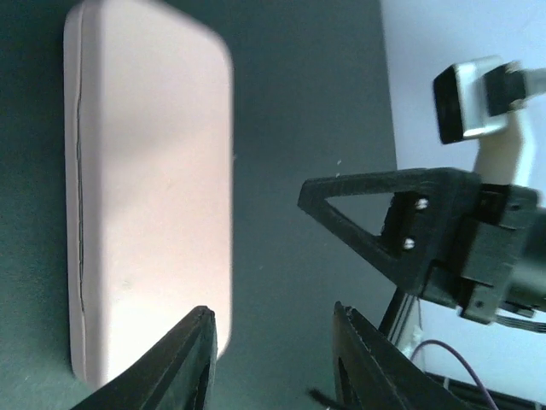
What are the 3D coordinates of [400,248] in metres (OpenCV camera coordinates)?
(0.066, 0.022, 0.174)

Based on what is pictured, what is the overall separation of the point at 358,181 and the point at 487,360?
2.311ft

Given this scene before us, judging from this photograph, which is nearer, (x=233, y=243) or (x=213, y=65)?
(x=213, y=65)

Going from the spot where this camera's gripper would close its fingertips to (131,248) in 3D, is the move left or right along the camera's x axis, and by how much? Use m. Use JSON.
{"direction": "left", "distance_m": 0.056}

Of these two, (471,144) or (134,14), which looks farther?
(471,144)

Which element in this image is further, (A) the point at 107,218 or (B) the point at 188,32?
(B) the point at 188,32

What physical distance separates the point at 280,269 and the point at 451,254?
13.4cm

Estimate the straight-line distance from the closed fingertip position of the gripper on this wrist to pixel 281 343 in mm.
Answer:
191

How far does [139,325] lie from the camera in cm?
13.2

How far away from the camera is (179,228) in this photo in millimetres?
147

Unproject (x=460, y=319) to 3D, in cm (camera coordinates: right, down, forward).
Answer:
(37.5, 22.5, 66.7)

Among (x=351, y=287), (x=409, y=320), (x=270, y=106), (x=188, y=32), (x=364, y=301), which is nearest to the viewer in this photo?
(x=188, y=32)

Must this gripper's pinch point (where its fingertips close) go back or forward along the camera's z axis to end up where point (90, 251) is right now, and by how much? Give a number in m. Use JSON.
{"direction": "forward", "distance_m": 0.031}

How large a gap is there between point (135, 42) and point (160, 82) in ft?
0.055

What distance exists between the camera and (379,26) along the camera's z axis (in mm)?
447

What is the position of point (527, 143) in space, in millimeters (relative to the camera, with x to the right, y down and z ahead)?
(126, -32, 164)

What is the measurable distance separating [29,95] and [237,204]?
4.94 inches

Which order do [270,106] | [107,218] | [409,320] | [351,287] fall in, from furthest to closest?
[409,320] → [351,287] → [270,106] → [107,218]

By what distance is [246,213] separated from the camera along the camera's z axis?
22.9 centimetres

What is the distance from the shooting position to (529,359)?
2.034ft

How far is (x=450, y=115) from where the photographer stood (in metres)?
0.184

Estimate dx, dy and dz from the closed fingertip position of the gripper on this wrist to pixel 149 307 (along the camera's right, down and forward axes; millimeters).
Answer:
(-51, 8, 40)

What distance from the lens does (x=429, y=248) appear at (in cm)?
16.5

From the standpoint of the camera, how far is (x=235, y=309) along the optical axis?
22.2 centimetres

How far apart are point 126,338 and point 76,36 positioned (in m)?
0.116

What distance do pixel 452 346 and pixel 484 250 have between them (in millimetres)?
681

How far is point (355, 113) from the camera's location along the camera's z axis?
38.4 cm
